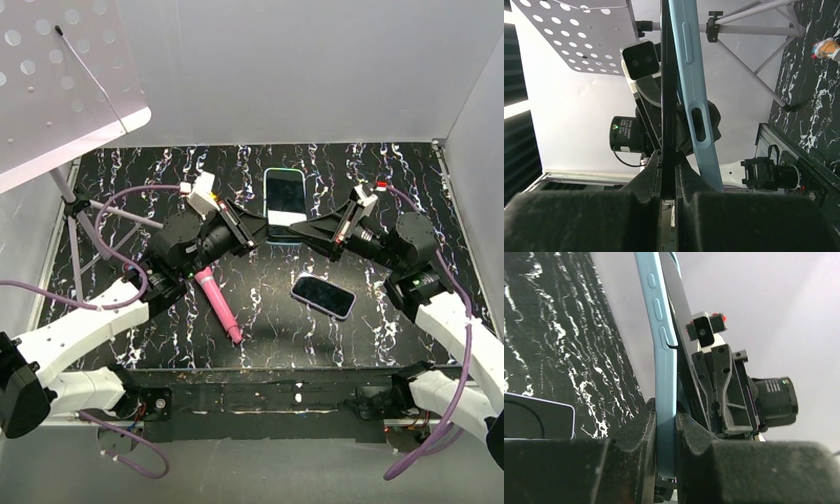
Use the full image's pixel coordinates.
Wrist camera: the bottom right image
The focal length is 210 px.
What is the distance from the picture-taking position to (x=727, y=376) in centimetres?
20.4

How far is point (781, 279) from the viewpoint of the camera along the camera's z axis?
539mm

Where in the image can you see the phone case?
(662, 357)

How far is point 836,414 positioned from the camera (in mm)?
593

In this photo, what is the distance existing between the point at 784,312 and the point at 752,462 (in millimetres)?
636

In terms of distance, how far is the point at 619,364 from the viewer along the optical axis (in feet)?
2.20

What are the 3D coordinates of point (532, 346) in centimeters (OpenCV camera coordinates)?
(-26.9, -6.6, 40.5)

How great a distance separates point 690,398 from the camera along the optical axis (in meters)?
0.14

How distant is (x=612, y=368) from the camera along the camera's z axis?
2.064 ft

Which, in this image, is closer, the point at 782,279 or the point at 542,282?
the point at 542,282

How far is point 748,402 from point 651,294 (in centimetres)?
16.7

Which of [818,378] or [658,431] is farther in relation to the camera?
[818,378]

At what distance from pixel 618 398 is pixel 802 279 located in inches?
23.31

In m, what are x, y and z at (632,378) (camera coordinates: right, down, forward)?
(-0.124, -0.003, 0.715)

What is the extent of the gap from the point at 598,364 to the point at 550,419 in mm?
220

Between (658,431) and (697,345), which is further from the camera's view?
(697,345)

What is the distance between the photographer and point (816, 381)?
1.903ft

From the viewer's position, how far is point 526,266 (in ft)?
1.44
